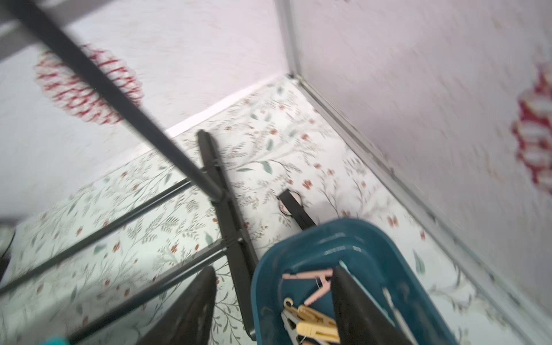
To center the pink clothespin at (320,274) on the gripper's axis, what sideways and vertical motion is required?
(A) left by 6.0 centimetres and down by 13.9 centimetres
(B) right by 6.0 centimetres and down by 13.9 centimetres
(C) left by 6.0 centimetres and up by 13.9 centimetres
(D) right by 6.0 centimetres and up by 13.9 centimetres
B
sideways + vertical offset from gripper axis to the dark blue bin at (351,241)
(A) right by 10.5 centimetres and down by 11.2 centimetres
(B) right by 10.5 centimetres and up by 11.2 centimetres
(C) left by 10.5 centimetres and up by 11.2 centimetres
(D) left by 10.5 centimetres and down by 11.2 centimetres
A
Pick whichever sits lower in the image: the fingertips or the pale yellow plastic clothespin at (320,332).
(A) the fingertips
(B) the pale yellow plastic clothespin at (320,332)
B
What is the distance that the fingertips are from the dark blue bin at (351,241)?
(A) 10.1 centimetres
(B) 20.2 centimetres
B
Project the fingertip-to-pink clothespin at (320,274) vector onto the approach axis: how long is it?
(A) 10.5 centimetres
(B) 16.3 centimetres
A
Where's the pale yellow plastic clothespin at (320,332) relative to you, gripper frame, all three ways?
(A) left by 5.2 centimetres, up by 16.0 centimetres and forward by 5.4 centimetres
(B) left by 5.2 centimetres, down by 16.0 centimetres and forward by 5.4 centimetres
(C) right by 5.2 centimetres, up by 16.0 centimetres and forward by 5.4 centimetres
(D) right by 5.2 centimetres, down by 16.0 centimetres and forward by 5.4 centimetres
D
